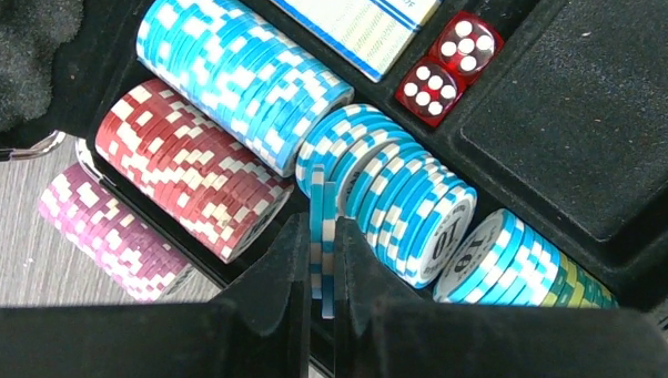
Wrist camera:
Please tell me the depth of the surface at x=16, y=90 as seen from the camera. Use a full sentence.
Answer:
In this image, the depth of the surface at x=16, y=90 is roughly 175 mm.
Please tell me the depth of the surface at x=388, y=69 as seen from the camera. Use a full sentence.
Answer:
In this image, the depth of the surface at x=388, y=69 is roughly 158 mm.
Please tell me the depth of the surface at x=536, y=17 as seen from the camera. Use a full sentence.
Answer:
In this image, the depth of the surface at x=536, y=17 is roughly 148 mm.
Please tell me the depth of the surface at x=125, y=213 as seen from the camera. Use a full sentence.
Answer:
In this image, the depth of the surface at x=125, y=213 is roughly 202 mm.
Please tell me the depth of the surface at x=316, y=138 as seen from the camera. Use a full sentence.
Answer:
In this image, the depth of the surface at x=316, y=138 is roughly 152 mm.
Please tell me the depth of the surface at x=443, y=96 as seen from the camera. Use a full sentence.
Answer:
In this image, the depth of the surface at x=443, y=96 is roughly 153 mm.
